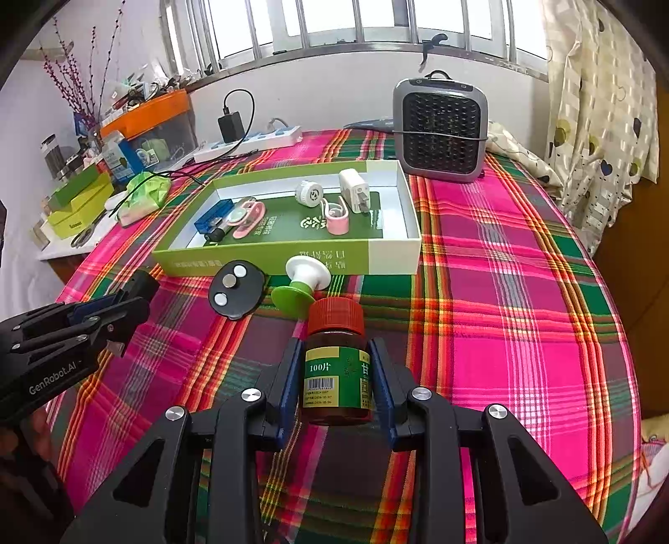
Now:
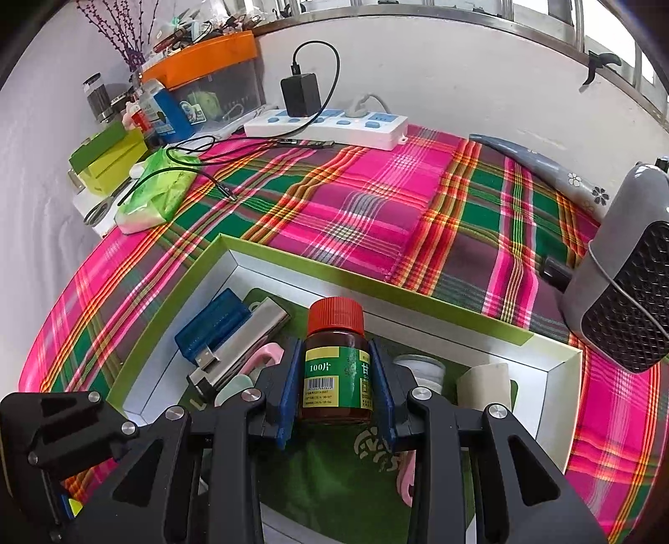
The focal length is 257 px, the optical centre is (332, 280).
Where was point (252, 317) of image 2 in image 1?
[237, 204]
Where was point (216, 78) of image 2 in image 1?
[164, 127]
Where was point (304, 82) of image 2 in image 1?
[233, 118]
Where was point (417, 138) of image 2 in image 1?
[309, 136]
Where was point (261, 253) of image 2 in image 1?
[237, 179]
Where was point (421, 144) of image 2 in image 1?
[311, 138]
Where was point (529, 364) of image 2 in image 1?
[383, 184]
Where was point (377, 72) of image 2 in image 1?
[278, 105]
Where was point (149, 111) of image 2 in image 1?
[111, 159]
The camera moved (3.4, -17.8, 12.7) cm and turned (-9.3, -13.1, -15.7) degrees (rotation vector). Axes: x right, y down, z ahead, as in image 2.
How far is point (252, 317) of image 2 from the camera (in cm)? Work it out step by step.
Same point in image 1: (237, 204)
Lens distortion: too large to triangulate
Depth by eye: about 15.2 cm
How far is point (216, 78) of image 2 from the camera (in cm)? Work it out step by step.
Same point in image 1: (164, 127)
Lens distortion: too large to triangulate
Depth by eye: about 36.3 cm
